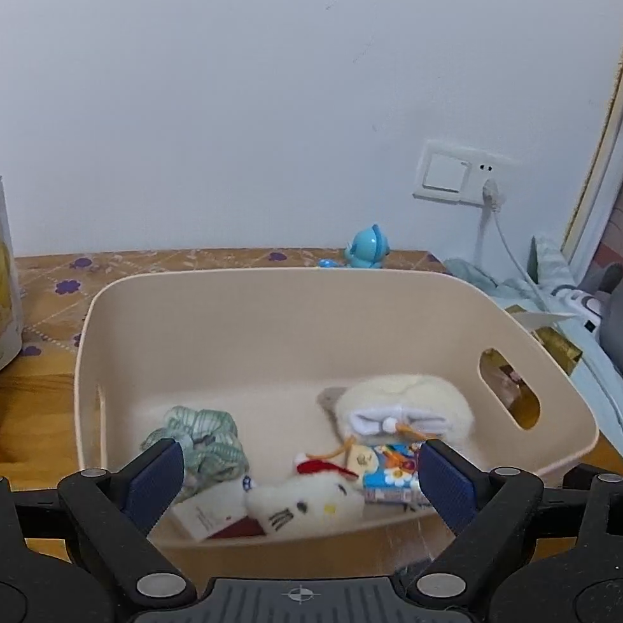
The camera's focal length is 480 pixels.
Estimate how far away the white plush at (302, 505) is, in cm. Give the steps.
Real size ≈ 7.0 cm
Endpoints: (248, 513), (363, 498)
Size in pixels = sqrt((363 - 248)^2 + (513 - 498)^2) = 116 px
Distance from the camera = focal length * real size / size in pixels = 480 * 7.0 / 116 = 29.0 cm
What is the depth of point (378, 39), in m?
0.50
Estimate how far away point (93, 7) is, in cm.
38.0
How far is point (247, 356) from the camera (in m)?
0.37
